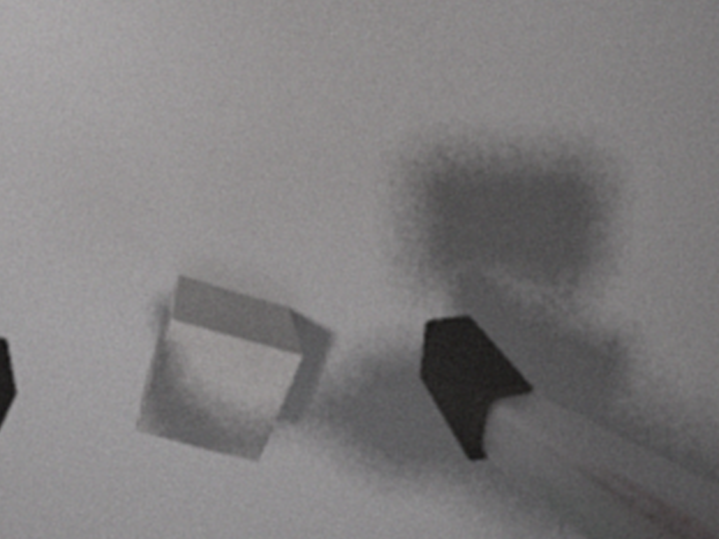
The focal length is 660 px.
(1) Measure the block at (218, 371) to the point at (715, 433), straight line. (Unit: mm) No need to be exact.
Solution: It comes to 219 mm.
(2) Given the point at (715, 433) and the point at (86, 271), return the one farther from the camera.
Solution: It would be the point at (715, 433).
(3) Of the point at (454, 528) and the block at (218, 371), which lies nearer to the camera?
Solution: The block at (218, 371), it seems.
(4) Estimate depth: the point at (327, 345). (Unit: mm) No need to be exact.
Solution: Close to 198 mm.
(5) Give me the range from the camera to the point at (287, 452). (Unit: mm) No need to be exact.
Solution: It's 207 mm away.
